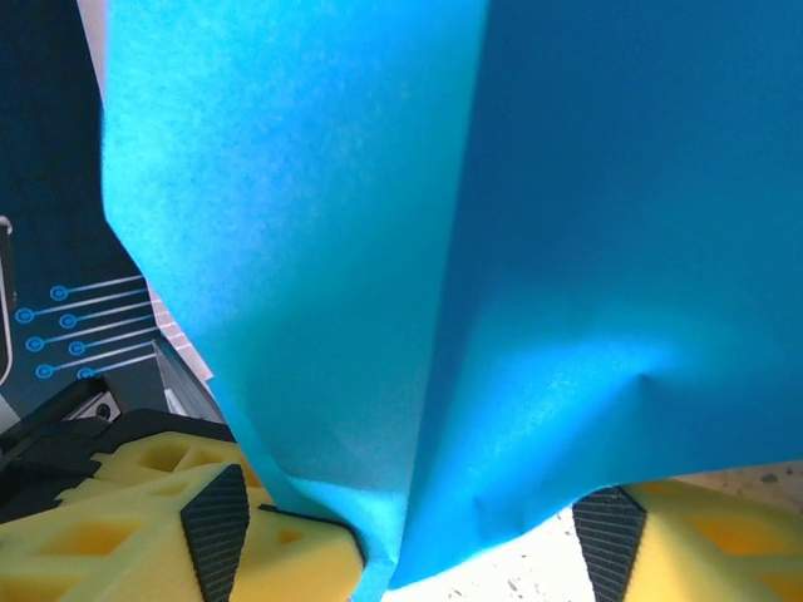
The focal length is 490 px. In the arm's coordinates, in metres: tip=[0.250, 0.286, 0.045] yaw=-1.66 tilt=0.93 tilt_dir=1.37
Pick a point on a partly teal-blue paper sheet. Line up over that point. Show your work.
Partly teal-blue paper sheet: pixel (472, 247)
Going straight down, the gripper lands at: (418, 484)
Gap right in the picture ≈ 0.008 m
Gap up in the picture ≈ 0.048 m
Picture right, in the arm's axes = (cos(yaw), sin(yaw)) = (cos(-1.66), sin(-1.66)) = (-0.089, -0.996)
Picture up, in the arm's axes = (-sin(yaw), cos(yaw)) = (0.996, -0.089)
Move = gap right × picture right + gap up × picture up = 0.008 × (-0.089, -0.996) + 0.048 × (0.996, -0.089) = (0.047, -0.012) m
Target = tip + move = (0.250, 0.286) + (0.047, -0.012) = (0.297, 0.274) m
Distance to move = √(0.047² + (-0.012)²) = 0.049 m
Lined up to begin with (within 0.02 m)? 0.049 ≥ 0.02, so no
